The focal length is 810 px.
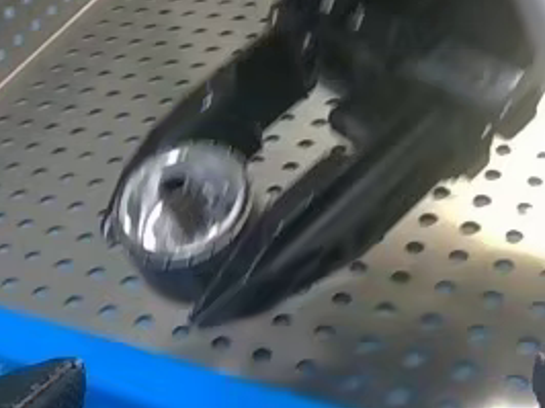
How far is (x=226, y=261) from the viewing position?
0.626 ft

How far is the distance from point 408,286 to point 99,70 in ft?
0.710

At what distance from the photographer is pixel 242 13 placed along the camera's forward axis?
1.414 feet

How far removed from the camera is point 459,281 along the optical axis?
0.863ft

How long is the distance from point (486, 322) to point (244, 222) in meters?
0.096

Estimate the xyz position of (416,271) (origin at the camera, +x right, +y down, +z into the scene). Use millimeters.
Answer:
(48, 23, 269)

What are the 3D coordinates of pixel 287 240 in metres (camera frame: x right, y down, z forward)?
(0.004, 0.009, 0.184)

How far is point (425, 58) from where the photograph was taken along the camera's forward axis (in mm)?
194

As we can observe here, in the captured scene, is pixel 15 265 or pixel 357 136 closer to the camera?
pixel 357 136

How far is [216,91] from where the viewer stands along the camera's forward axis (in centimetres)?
22.3

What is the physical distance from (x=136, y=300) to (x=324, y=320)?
67 millimetres

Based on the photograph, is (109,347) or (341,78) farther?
(341,78)

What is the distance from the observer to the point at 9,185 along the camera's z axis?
0.344m

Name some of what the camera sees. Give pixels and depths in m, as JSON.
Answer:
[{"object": "held roller", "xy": [181, 210], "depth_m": 0.199}]

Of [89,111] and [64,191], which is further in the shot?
[89,111]

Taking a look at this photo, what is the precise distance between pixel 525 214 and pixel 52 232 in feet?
0.584

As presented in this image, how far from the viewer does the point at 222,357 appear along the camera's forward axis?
0.248 m

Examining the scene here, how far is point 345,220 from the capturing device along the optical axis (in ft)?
0.609
